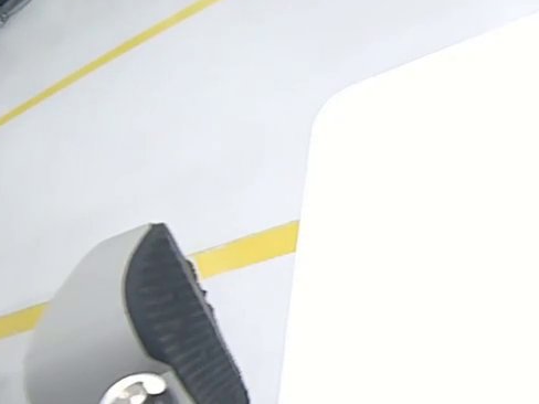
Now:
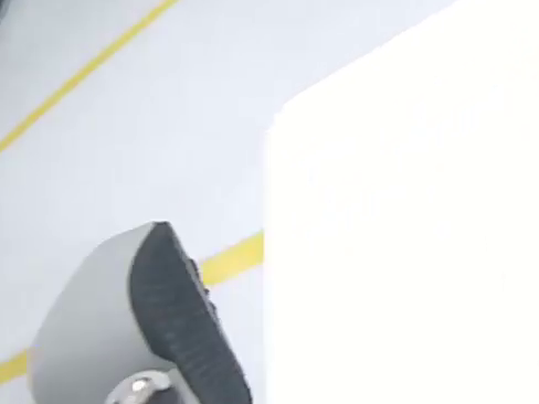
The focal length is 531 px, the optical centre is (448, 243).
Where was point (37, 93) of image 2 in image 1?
[61, 66]
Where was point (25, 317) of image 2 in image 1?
[9, 283]
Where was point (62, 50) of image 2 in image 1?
[94, 29]
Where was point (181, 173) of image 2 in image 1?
[195, 163]
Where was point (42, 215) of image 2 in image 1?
[45, 185]
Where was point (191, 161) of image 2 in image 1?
[207, 153]
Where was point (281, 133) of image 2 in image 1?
[329, 119]
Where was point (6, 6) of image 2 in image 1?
out of view
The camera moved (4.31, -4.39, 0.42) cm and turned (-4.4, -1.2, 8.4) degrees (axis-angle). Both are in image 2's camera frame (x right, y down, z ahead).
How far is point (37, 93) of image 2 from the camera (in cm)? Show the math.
Same point in image 1: (61, 66)
Lens distortion: too large to triangulate
Estimated depth ≈ 269.5 cm
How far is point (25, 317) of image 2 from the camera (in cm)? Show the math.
Same point in image 1: (9, 283)
Lens distortion: too large to triangulate
Estimated depth ≈ 200.2 cm
